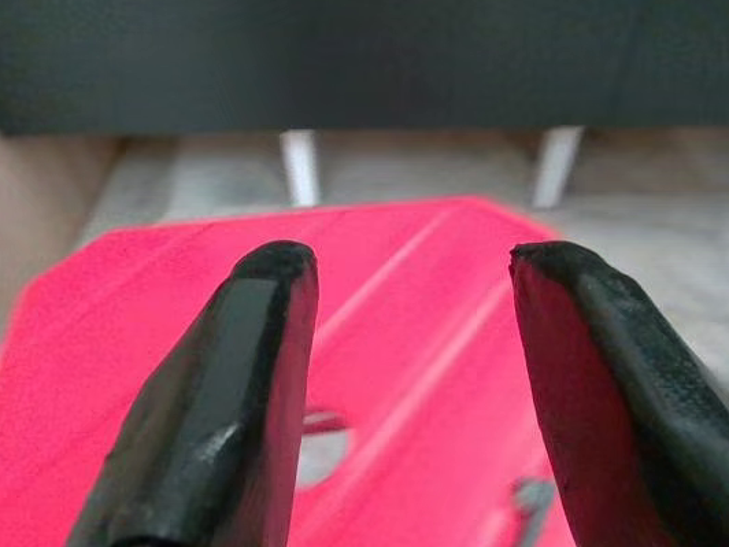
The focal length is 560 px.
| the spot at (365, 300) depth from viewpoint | 247 mm |
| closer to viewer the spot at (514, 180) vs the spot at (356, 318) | The spot at (356, 318) |
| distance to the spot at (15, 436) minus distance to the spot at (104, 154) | -712 mm |
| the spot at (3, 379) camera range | 229 mm |
